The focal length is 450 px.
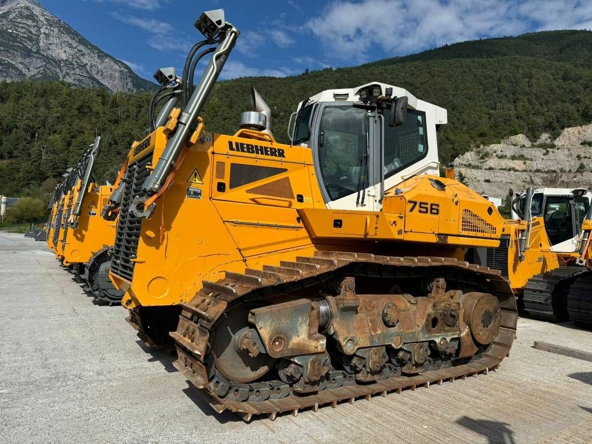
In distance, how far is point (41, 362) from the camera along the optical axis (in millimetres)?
5699

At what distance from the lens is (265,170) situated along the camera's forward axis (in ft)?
16.3

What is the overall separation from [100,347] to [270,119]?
4077mm

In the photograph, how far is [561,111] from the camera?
7944cm

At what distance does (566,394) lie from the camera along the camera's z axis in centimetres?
505

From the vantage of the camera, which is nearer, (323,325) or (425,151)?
(323,325)

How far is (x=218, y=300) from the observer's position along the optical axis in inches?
154

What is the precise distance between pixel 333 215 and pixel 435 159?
208cm

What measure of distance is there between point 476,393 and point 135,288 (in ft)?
12.4

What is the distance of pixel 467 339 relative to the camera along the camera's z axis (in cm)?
559

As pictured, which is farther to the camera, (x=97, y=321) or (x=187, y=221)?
(x=97, y=321)

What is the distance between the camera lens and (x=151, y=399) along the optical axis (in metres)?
4.49

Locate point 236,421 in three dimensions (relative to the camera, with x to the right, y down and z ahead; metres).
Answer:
(-0.53, 1.78, 3.99)

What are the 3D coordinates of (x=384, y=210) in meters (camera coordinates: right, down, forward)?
(1.04, -0.14, 5.23)

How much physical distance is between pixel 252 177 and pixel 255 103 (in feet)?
5.04

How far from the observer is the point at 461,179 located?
63.8 m

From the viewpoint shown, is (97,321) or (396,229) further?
(97,321)

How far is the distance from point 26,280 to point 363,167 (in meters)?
12.0

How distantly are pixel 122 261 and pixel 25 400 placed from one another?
1.63 m

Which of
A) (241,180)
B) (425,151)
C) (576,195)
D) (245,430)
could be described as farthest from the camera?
(576,195)

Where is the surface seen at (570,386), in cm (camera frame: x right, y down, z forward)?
(328, 196, 534)

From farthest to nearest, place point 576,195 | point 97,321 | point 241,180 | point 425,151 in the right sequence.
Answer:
point 576,195 > point 97,321 > point 425,151 > point 241,180

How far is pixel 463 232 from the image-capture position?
5539 mm
